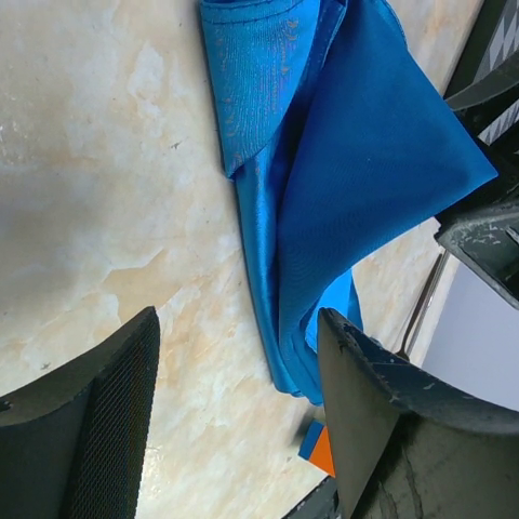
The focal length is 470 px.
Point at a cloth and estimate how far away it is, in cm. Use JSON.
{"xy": [354, 157], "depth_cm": 20.7}
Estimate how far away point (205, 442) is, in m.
0.269
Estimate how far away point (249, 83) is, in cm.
16.7
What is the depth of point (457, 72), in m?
0.424
